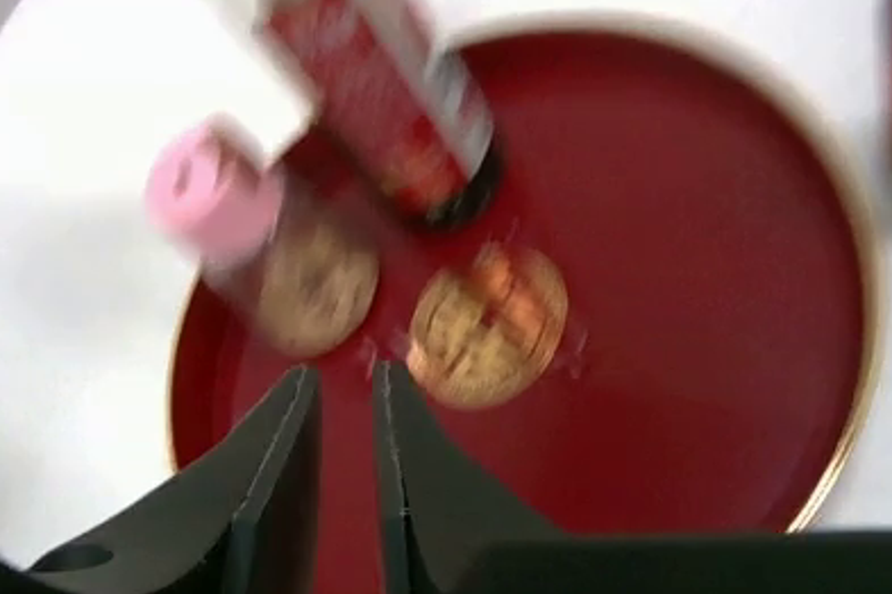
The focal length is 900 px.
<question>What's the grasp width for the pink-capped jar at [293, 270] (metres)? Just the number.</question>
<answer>0.06</answer>
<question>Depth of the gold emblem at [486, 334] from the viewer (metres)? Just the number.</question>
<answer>0.38</answer>
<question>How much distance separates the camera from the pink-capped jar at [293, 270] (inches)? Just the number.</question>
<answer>15</answer>
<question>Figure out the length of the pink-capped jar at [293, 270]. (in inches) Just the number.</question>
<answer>5</answer>
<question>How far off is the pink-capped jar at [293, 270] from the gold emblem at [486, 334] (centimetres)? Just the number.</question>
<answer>9</answer>
